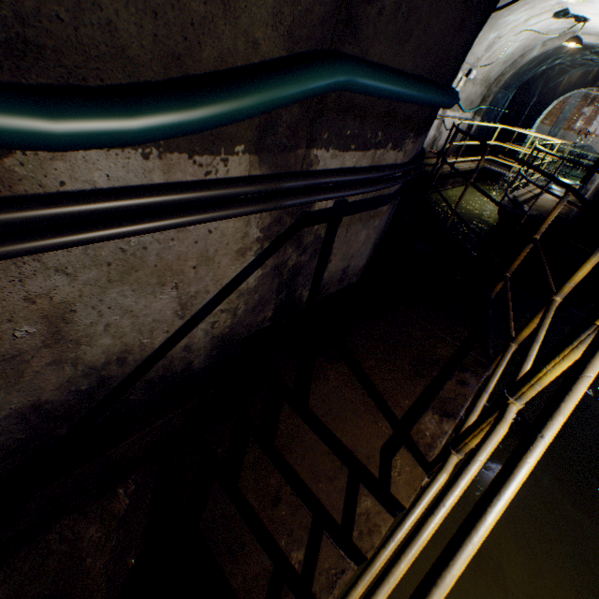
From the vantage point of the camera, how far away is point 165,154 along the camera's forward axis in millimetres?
1093

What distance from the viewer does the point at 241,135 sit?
4.12 feet

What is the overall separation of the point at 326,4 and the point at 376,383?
2020mm

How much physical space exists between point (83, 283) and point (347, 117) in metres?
1.51

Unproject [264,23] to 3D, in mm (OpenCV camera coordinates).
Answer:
(-123, -968, 1052)

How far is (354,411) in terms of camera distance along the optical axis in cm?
190

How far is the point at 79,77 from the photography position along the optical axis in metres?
0.82

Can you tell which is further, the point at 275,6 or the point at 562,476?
the point at 562,476

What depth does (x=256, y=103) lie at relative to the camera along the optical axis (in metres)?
1.04

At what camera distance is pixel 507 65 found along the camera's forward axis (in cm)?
994

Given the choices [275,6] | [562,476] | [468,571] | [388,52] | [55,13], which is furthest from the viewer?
[562,476]

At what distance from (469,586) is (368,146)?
312cm

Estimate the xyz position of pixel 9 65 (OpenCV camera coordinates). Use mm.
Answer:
(-699, -563, 723)

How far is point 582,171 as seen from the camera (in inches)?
912

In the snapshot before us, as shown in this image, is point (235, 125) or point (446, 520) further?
point (446, 520)

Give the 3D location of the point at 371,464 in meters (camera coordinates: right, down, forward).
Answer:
(0.40, 0.91, 1.66)

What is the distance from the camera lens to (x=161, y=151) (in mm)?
1076

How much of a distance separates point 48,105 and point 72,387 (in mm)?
1210

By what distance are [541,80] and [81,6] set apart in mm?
20129

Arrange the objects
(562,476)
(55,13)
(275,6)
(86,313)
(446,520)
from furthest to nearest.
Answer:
(562,476) → (446,520) → (86,313) → (275,6) → (55,13)

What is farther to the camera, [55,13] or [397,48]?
[397,48]

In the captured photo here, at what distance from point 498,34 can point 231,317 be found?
430 inches

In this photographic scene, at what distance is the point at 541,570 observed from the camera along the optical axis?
7.50ft
